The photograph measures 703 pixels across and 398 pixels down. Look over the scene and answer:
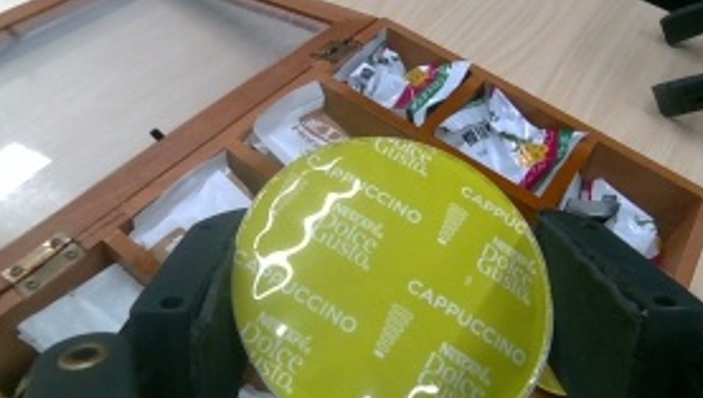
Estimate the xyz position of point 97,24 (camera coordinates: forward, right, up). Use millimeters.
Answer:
(344, -159, 110)

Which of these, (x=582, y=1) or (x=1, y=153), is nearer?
(x=1, y=153)

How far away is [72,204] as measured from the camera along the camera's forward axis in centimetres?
21.4

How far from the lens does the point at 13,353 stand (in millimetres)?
184

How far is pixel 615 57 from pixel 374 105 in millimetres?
254

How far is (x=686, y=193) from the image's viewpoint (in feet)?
0.854

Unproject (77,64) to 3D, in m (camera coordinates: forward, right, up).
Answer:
(0.322, -0.162, 0.079)

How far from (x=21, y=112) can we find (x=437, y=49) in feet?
0.746

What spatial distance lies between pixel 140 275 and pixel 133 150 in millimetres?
114

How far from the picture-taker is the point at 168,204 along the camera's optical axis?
8.62 inches

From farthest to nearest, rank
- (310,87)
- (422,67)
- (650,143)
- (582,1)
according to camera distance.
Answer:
(582,1) → (650,143) → (422,67) → (310,87)

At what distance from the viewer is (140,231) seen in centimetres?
21.0

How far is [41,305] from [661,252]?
269 millimetres

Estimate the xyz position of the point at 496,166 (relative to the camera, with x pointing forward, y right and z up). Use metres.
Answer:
(0.272, 0.071, 0.016)

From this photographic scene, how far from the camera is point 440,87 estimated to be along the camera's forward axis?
0.287 m

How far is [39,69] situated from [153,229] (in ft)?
0.551

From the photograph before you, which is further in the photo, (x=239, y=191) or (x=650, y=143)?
(x=650, y=143)

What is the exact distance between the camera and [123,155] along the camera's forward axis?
0.939 feet

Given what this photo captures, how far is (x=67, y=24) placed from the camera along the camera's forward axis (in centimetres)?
33.9

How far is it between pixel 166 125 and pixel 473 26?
244 mm

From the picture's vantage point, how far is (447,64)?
29.8 centimetres

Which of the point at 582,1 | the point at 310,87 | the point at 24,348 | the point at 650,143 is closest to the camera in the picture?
the point at 24,348
